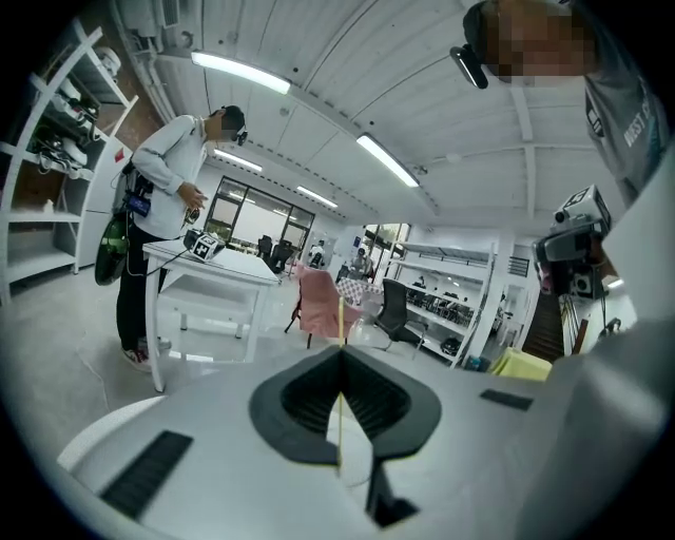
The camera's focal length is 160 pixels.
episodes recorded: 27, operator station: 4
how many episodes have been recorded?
27 episodes
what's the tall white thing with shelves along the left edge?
It's a shelving unit with various items stored on it.
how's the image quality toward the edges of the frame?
distorted, with dark fisheye corners
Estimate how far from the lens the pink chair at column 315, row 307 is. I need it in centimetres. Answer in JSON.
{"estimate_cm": 130}
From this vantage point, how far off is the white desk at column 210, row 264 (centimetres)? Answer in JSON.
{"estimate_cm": 52}
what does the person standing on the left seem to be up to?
working at a table, maybe with a handheld gripper
